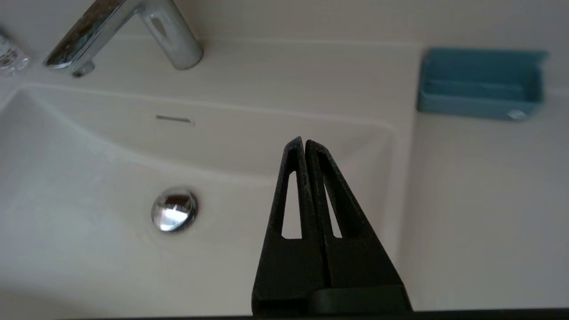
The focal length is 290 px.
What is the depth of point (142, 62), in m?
0.42
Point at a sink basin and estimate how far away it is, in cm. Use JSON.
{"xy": [89, 249], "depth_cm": 42.6}
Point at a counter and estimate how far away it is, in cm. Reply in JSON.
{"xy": [489, 214], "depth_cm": 28.9}
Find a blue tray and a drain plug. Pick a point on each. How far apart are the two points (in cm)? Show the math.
Blue tray: at (479, 85), depth ≈ 32.6 cm
Drain plug: at (173, 210), depth ≈ 42.1 cm
Difference across the image ≈ 42.0 cm
Depth difference = 42.1 - 32.6 = 9.5 cm
Total distance = sqrt(difference across the image^2 + depth difference^2) = sqrt(42.0^2 + 9.5^2) = 43.1 cm
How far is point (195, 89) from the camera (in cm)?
37.0
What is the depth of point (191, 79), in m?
0.38
